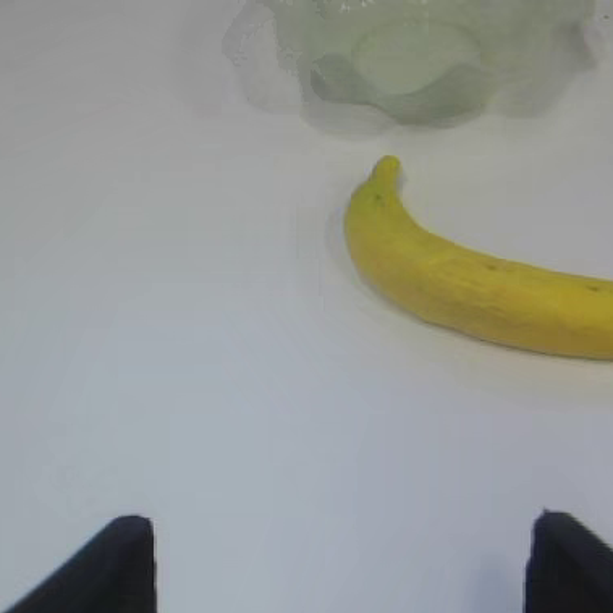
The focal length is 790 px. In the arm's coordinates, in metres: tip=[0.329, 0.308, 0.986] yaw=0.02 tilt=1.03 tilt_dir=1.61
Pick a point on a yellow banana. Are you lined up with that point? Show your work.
Yellow banana: pixel (502, 285)
Going straight down, the gripper lands: below the image
Error right in the image: about 0.075 m
Error up in the image: about 0.220 m
Image right, in the arm's axes = (cos(yaw), sin(yaw)) = (cos(0.02), sin(0.02)) = (1.000, 0.020)
Image up, in the arm's axes = (-sin(yaw), cos(yaw)) = (-0.020, 1.000)
Move = error right * image right + error up * image up = 0.075 * (1.000, 0.020) + 0.220 * (-0.020, 1.000) = (0.071, 0.222) m
Goal = tip + move = (0.329, 0.308) + (0.071, 0.222) = (0.400, 0.530) m
Distance to move = sqrt(0.071^2 + 0.222^2) = 0.233 m
Lined up (within 0.02 m)? 0.233 >= 0.02, so no
